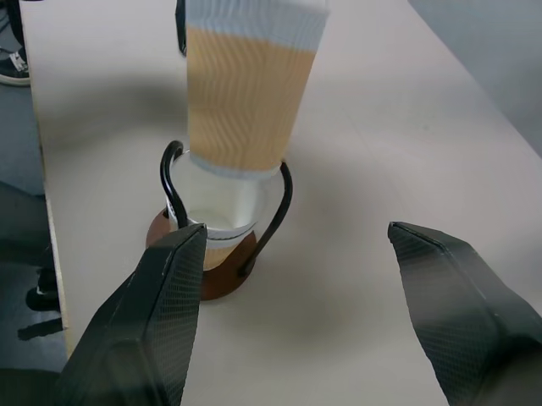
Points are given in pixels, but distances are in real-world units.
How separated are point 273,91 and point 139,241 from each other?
21.4cm

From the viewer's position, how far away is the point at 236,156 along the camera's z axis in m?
0.17

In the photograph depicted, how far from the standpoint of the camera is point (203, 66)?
0.471 feet

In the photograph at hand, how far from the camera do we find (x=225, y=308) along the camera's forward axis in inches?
11.50

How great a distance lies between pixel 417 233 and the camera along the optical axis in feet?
0.29

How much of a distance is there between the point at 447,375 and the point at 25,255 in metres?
0.54

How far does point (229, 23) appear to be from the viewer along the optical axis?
0.13 m

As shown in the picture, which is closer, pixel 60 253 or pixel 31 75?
pixel 60 253

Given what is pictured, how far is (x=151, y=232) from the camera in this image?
12.20 inches

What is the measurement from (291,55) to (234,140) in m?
0.05

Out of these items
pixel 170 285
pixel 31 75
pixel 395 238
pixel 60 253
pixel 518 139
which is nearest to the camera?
pixel 170 285

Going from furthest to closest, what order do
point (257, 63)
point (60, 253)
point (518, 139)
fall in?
point (518, 139), point (60, 253), point (257, 63)

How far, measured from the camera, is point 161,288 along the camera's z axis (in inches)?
2.58

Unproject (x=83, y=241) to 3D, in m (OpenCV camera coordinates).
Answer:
(-0.161, 0.034, 0.291)

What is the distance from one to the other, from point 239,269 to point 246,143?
0.17 meters

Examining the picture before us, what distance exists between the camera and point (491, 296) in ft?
0.21

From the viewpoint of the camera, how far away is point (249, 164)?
6.93 inches

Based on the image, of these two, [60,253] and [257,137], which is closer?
[257,137]

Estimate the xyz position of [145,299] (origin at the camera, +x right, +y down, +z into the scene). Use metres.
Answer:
(-0.023, 0.018, 0.063)

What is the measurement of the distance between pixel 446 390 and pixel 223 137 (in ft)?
0.44

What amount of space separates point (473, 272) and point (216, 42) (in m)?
0.12

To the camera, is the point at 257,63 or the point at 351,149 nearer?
the point at 257,63

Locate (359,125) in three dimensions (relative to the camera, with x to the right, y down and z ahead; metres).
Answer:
(0.136, -0.113, 0.489)
